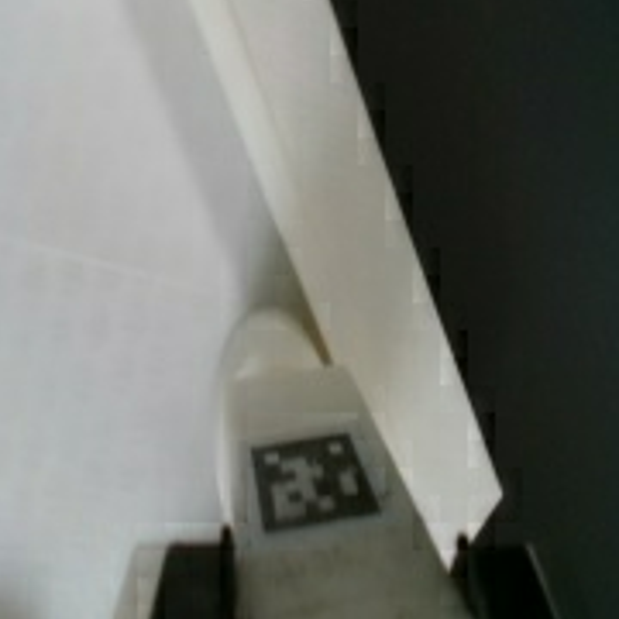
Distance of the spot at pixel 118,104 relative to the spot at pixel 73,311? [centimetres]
3.4
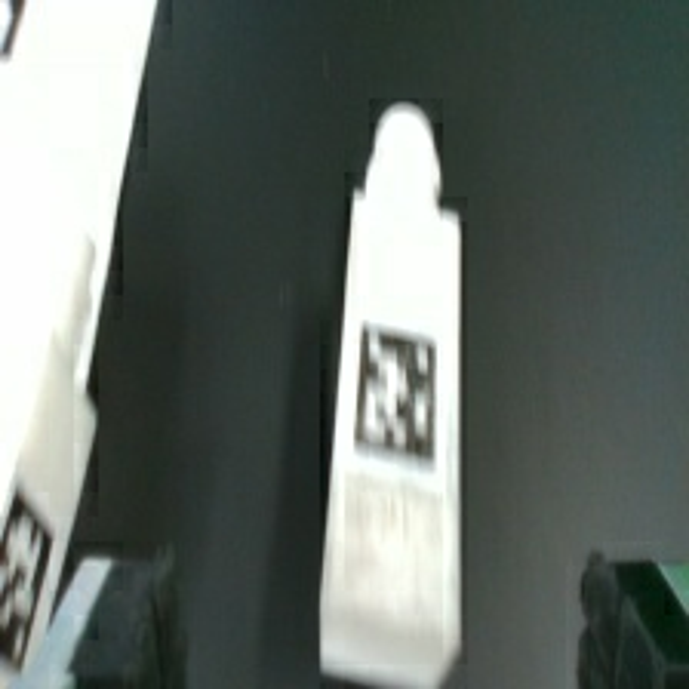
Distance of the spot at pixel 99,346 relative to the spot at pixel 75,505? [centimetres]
2.8
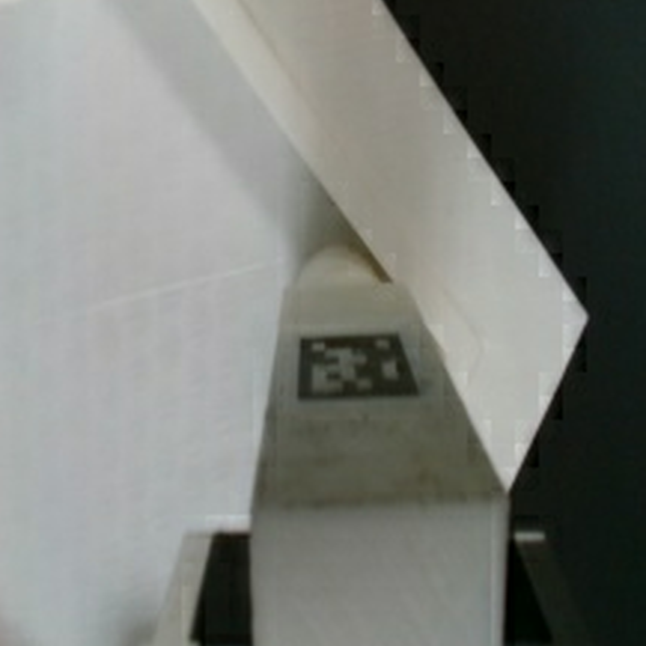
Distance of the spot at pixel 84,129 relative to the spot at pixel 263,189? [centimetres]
4.9
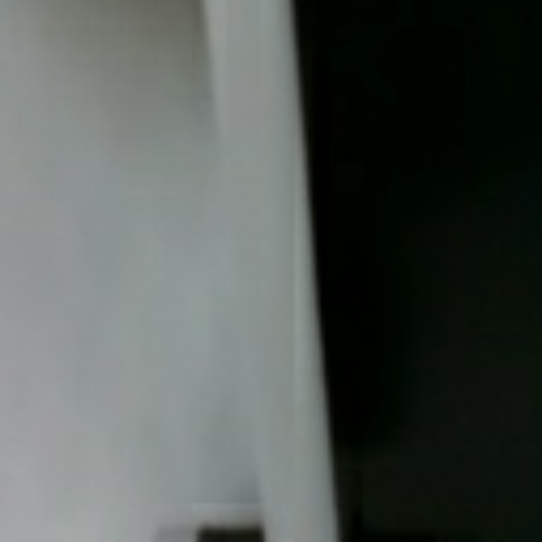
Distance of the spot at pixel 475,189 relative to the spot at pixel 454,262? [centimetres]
0.6
